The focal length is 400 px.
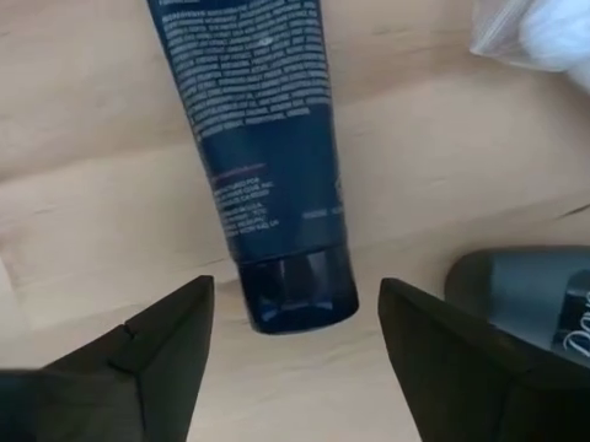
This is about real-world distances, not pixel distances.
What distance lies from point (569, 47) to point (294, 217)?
7.7cm

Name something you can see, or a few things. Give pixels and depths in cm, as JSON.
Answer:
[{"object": "oval case", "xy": [566, 321], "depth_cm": 10.3}]

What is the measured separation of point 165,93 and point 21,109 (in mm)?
41

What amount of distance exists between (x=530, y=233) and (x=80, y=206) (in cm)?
13.5

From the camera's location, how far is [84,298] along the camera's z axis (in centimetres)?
11.7

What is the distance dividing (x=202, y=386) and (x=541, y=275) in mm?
102

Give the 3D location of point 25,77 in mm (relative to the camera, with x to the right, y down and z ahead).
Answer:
(-75, -40, 104)

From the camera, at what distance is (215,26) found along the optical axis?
9.3 cm

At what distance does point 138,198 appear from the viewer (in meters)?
0.113

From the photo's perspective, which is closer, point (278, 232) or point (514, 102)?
point (278, 232)

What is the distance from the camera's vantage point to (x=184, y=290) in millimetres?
91

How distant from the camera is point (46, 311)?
0.116 m

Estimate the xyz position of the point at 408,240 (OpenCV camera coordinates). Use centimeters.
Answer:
(3.4, 0.6, 12.2)

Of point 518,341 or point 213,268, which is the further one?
point 213,268

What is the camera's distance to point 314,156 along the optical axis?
9.5 cm

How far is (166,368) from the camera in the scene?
6.8 cm

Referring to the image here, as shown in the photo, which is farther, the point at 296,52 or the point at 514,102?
the point at 514,102

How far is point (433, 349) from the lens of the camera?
0.080 metres
